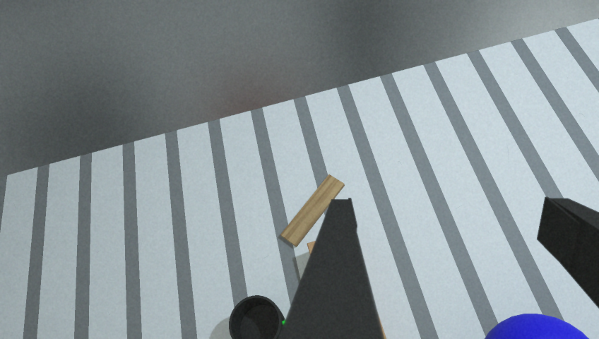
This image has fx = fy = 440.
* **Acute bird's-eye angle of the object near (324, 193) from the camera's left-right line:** 52 degrees
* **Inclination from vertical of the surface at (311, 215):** 90 degrees
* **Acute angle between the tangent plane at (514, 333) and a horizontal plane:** 50 degrees
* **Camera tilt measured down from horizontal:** 61 degrees
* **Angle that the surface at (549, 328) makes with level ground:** 40 degrees
